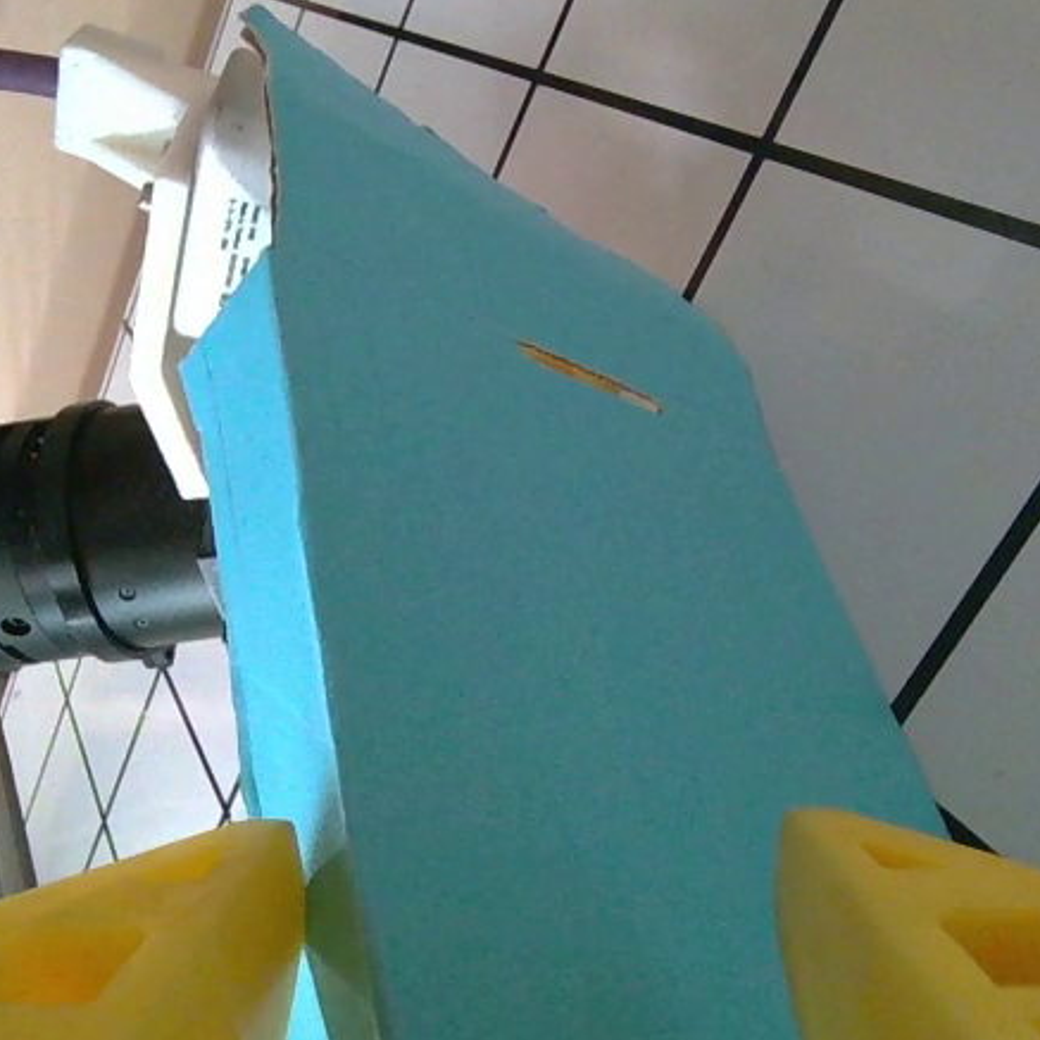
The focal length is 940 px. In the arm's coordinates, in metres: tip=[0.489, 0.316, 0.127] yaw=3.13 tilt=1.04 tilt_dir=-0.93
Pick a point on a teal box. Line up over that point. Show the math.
Teal box: at (550, 660)
Where the gripper would land: (986, 825)
Gap right in the image ≈ -0.016 m
Gap up in the image ≈ 0.024 m
Image right, in the arm's axes = (cos(yaw), sin(yaw)) = (cos(3.13), sin(3.13)) = (-1.000, 0.012)
Image up, in the arm's axes = (-sin(yaw), cos(yaw)) = (-0.012, -1.000)
Move = gap right × image right + gap up × image up = -0.016 × (-1.000, 0.012) + 0.024 × (-0.012, -1.000) = (0.016, -0.024) m
Goal = tip + move = (0.489, 0.316) + (0.016, -0.024) = (0.505, 0.292) m
Distance to move = √(0.016² + (-0.024)²) = 0.029 m
Lined up before moving (within 0.02 m)? 0.029 ≥ 0.02, so no
